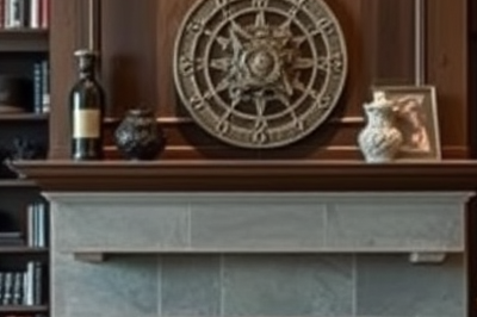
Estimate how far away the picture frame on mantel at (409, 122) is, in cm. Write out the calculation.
Edges: (407, 85), (407, 159)
Actual size ~ 31.5 cm
Size in pixels = 159 - 85 = 74 px
Focal length ~ 960 px
Depth = focal length * actual size / size in pixels = 960 * 31.5 / 74 = 408.6 cm
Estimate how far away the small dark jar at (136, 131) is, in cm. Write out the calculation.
Edges: (139, 108), (139, 161)
Actual size ~ 22.3 cm
Size in pixels = 161 - 108 = 53 px
Depth = focal length * actual size / size in pixels = 960 * 22.3 / 53 = 403.9 cm
